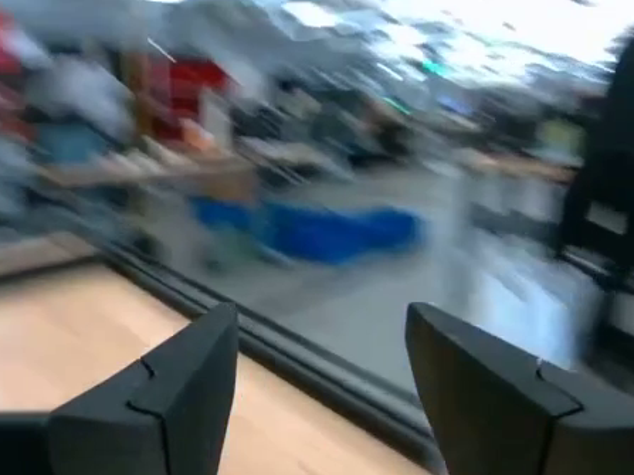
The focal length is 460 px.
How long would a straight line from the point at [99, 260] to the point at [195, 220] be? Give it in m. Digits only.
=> 3.52
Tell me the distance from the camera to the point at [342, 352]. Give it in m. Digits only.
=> 2.14
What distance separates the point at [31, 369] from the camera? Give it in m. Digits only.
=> 0.43
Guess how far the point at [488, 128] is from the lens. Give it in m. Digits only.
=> 2.85
